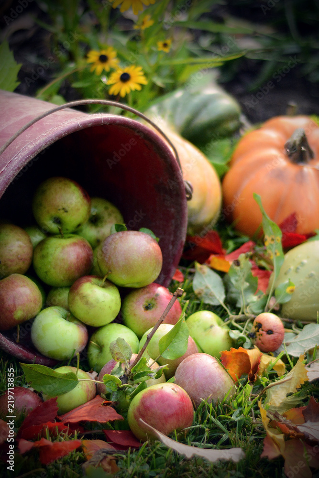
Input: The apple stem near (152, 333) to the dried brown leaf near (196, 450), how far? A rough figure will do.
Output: Around 105 millimeters
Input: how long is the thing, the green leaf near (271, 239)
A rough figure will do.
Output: Around 107 millimeters
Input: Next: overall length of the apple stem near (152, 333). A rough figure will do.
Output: Around 98 millimeters
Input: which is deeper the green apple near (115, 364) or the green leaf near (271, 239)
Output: The green leaf
